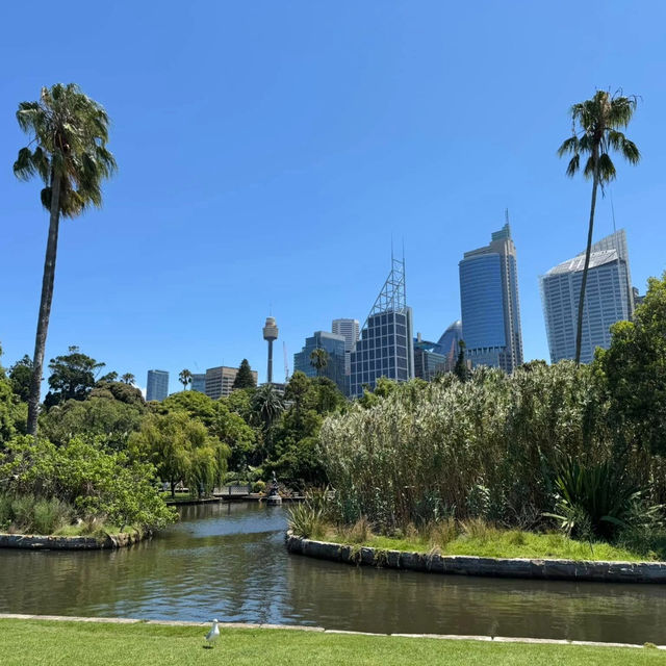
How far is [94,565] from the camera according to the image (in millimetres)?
16500

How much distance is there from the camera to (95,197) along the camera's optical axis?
27156mm

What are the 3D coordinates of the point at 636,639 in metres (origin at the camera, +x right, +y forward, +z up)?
(4.46, 8.70, -4.51)

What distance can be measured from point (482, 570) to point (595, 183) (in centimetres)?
1873

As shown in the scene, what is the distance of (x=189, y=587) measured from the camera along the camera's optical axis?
44.1 ft

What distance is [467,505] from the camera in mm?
18500

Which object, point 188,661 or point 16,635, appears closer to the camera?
point 188,661

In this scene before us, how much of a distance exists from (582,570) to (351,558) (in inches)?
246

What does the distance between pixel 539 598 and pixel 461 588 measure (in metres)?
1.79

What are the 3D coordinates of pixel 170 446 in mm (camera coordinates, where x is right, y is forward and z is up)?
(-10556, 38344, -7386)

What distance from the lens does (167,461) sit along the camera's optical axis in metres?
38.2

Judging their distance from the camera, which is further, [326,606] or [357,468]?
[357,468]

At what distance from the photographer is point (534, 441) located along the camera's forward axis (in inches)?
733

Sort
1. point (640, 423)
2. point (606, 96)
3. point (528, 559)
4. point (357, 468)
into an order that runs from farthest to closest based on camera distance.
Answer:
point (606, 96)
point (357, 468)
point (640, 423)
point (528, 559)

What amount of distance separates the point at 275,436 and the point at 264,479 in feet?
18.6

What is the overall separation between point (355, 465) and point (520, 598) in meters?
9.43

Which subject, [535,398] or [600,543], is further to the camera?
[535,398]

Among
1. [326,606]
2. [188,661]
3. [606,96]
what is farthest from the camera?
[606,96]

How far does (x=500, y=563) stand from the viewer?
1456 cm

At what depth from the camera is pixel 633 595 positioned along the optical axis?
12.1m

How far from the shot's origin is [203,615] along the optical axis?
1064 cm

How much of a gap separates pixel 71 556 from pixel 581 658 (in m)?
16.1

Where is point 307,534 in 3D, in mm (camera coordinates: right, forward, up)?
(-854, 19812, -6744)
